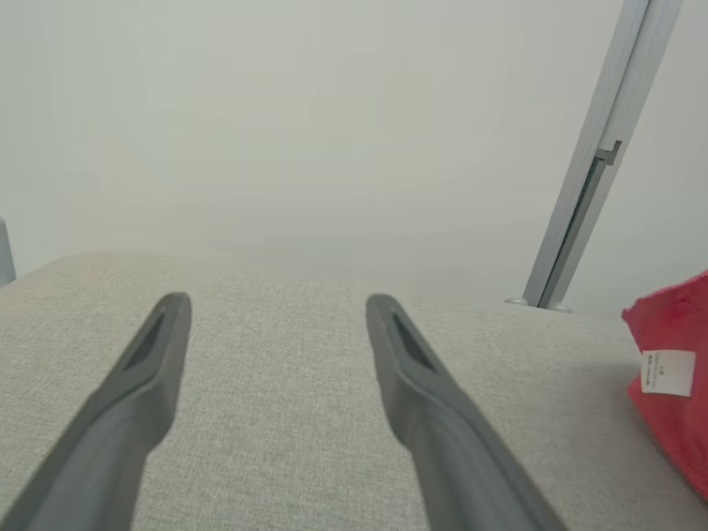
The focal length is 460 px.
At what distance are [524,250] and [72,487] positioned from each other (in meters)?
0.77

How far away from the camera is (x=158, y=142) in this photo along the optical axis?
71.4 centimetres

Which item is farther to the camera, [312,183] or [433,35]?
[312,183]

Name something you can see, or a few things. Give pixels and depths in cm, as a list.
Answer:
- white label (669, 371): 28.2 cm

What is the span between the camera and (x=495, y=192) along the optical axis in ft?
2.37

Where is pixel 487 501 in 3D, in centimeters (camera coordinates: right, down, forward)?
(1.7, 3.1, 6.1)

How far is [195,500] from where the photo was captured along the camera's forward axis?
0.22 m

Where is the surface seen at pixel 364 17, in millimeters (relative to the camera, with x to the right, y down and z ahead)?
(13, -337, 634)

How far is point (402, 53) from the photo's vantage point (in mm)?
651

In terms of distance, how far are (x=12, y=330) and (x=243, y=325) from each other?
0.589 ft

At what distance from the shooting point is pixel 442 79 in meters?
0.66

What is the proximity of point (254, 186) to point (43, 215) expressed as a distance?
0.42 metres

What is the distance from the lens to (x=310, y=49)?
0.65 metres

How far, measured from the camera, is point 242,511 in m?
0.22

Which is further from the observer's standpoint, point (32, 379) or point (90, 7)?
point (90, 7)

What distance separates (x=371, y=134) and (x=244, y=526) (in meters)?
0.59

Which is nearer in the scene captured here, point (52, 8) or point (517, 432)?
point (517, 432)

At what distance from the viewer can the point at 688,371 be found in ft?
0.89
